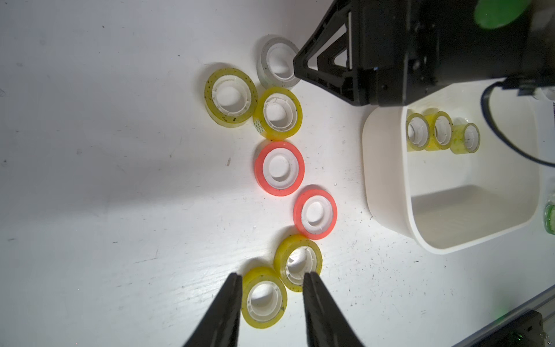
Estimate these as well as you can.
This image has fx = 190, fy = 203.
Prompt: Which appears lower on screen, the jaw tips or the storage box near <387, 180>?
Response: In the frame, the jaw tips appear lower than the storage box near <387, 180>.

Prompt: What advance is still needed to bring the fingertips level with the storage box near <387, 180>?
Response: 10.8 cm along the approach axis.

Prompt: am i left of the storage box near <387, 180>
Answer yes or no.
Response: yes

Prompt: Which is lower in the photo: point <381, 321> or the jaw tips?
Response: Point <381, 321> is lower in the photo.

